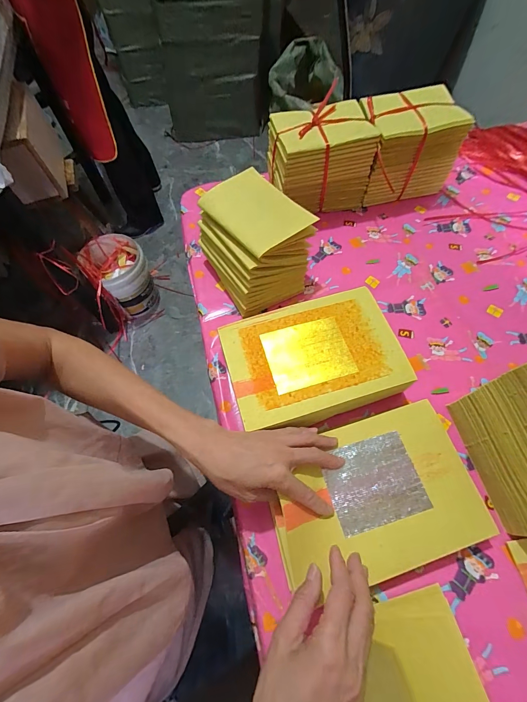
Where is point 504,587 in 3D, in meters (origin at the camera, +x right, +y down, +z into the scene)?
(0.266, 0.262, 0.344)

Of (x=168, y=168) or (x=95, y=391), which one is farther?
(x=168, y=168)

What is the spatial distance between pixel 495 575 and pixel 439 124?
0.643 m

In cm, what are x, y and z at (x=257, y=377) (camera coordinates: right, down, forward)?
(-0.8, 3.4, 40.1)

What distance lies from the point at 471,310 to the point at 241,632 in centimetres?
60.9

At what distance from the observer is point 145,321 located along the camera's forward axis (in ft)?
4.586

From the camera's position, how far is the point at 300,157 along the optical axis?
0.496 metres

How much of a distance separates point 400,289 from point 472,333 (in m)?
0.129

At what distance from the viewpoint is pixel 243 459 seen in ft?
1.053

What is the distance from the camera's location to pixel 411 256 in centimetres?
55.6

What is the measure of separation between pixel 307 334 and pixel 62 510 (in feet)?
1.049

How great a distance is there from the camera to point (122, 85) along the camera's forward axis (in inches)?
81.20

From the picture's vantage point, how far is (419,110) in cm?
51.6

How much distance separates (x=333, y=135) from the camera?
19.61 inches

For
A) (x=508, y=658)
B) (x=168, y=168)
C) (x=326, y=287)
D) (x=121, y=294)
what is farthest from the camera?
(x=168, y=168)

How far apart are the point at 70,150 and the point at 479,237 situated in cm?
186.7

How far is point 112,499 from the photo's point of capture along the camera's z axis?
24.2cm

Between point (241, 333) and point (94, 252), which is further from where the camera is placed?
point (94, 252)

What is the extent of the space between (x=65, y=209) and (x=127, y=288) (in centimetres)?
55.7

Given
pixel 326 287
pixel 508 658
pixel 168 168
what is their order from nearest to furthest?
pixel 508 658
pixel 326 287
pixel 168 168

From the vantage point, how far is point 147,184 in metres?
1.700

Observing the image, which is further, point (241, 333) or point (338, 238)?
point (338, 238)

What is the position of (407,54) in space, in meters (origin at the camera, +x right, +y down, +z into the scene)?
(0.448, -0.924, 0.970)
